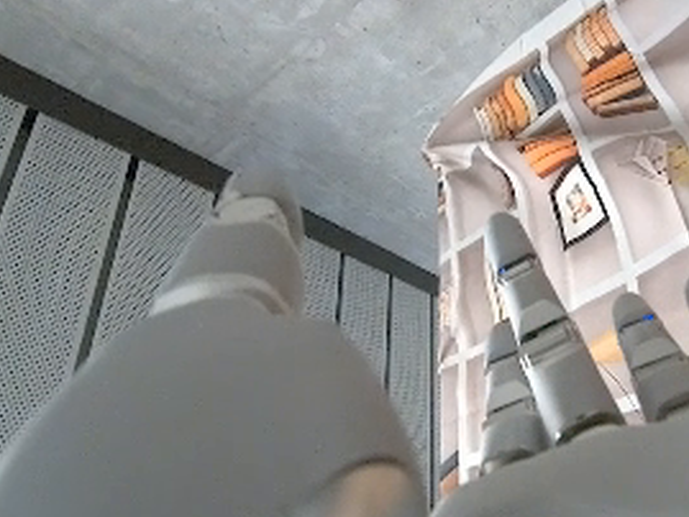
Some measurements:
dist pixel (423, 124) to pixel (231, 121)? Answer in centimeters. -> That's roughly 45.8 cm.
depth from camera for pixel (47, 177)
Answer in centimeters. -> It's 139.4 cm away.
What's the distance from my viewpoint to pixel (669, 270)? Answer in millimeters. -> It's about 622 mm away.
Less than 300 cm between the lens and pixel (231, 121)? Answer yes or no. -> yes
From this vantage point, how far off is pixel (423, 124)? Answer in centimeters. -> I'd say 141.3 cm.
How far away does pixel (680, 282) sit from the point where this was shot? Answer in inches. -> The depth is 23.8 in.
